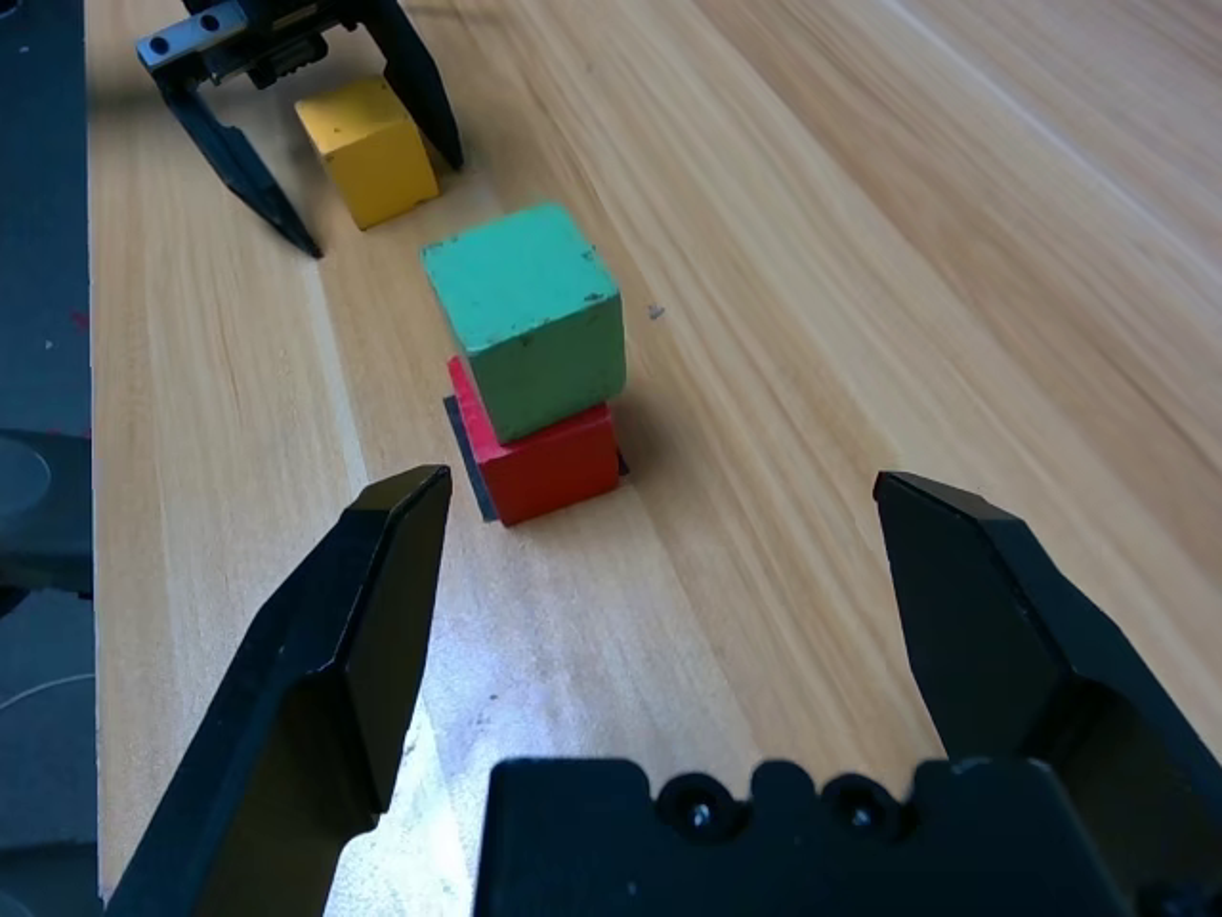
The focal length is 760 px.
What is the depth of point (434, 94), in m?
0.320
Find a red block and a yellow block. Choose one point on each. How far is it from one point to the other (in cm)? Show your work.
Red block: pixel (566, 463), depth ≈ 22.1 cm
Yellow block: pixel (363, 132), depth ≈ 29.0 cm
Gap across the image ≈ 15.2 cm
Depth gap = 29.0 - 22.1 = 6.9 cm
Distance = √(gap across the image² + depth gap²) = √(15.2² + 6.9²) = 16.7 cm
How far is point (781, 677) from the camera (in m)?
0.205
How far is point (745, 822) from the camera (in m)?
0.059
